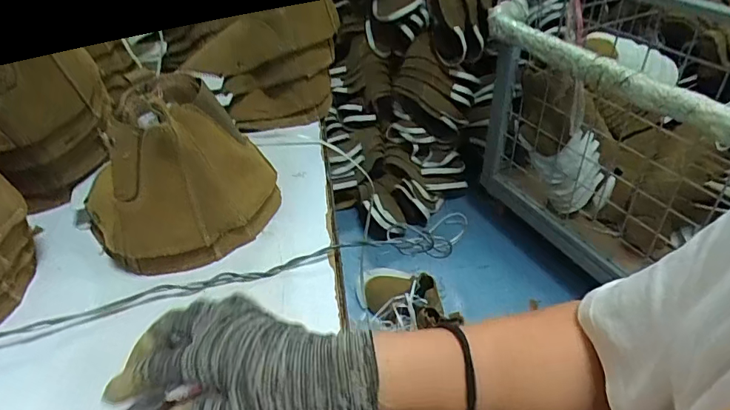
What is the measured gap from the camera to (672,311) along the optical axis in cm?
25.7

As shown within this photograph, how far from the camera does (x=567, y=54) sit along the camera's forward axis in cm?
96.7

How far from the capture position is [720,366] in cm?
19.8

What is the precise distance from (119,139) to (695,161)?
1294 millimetres

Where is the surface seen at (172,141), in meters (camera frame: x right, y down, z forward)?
(-0.163, -0.053, 0.415)

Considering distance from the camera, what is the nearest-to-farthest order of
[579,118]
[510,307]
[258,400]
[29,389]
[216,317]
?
[258,400]
[216,317]
[29,389]
[579,118]
[510,307]

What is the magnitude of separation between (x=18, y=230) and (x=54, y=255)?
67 millimetres

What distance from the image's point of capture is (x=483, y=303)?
154.3 centimetres

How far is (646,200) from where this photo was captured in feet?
3.998

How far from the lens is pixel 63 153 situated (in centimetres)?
54.0

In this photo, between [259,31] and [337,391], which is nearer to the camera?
[337,391]

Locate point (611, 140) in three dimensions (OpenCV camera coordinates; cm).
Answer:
(65.5, -17.0, 130.6)

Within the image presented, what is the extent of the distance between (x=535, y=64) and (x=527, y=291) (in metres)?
0.671

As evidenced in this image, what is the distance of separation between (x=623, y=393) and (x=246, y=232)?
0.352 m

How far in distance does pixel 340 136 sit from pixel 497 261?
0.747 metres

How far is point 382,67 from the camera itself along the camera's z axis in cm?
189.6

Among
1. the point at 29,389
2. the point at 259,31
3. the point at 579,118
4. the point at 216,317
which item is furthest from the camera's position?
the point at 579,118

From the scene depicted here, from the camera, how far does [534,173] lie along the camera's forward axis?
141.1 centimetres

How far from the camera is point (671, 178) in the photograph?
4.139ft

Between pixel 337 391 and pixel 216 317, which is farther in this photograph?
pixel 216 317

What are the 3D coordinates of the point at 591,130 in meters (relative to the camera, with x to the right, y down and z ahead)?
(0.579, -0.190, 1.256)

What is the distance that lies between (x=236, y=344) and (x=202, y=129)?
0.218 m

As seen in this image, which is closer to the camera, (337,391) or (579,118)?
(337,391)
